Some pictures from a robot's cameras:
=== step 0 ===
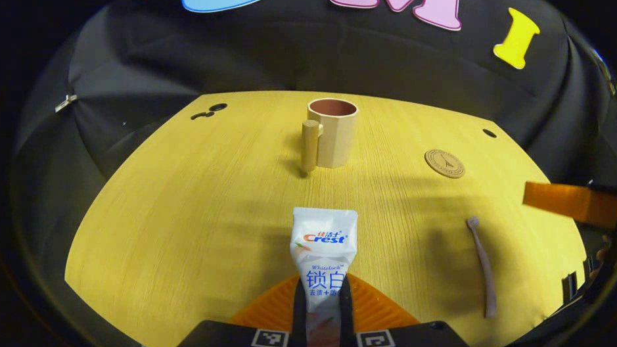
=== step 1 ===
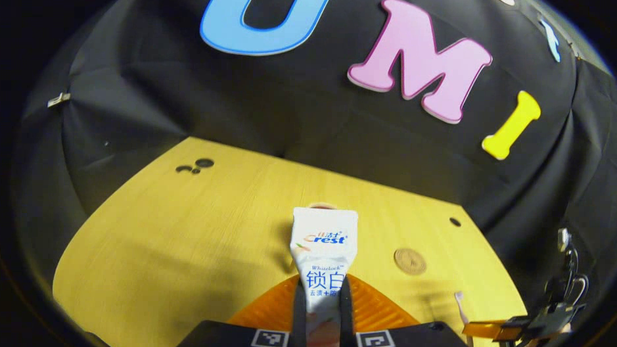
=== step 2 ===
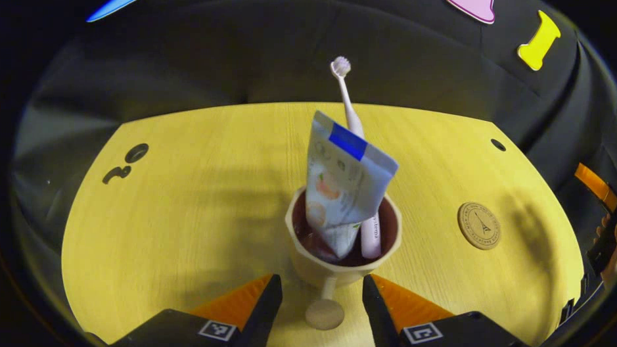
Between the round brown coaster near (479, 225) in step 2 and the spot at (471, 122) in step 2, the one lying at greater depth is the spot at (471, 122) in step 2.
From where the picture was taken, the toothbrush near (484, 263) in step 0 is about 18 cm away.
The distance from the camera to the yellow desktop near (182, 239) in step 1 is 31 cm.
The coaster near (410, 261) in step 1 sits 38 cm from the camera.
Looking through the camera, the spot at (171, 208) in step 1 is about 36 cm away.
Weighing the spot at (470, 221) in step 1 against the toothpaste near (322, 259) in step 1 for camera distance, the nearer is the toothpaste near (322, 259) in step 1.
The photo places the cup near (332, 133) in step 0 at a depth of 28 cm.
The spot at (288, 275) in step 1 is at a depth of 31 cm.
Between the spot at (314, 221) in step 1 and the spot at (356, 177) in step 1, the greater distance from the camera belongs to the spot at (356, 177) in step 1.
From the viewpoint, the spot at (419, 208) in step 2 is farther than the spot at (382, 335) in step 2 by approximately 17 cm.
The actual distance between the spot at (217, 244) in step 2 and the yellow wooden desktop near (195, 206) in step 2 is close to 6 cm.
